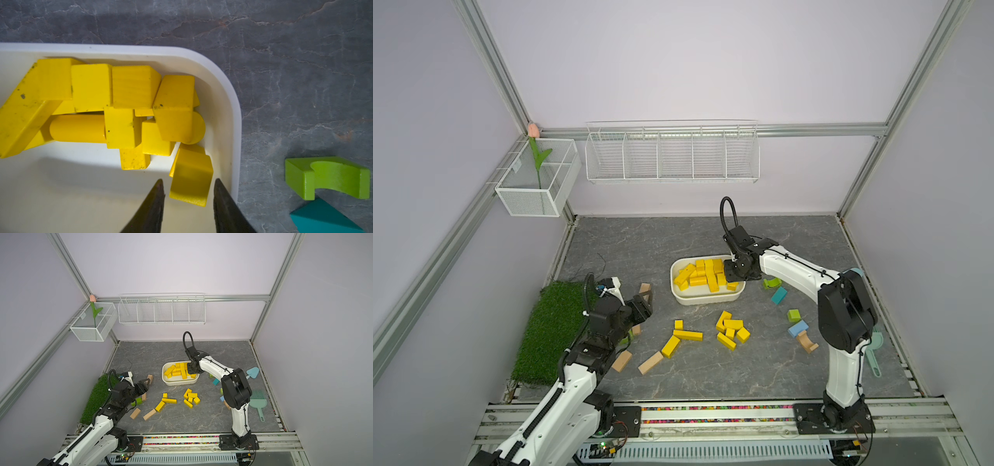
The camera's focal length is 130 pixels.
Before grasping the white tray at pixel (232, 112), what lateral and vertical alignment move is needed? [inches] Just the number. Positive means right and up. (1.2, 1.9)
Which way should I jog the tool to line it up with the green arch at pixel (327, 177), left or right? right
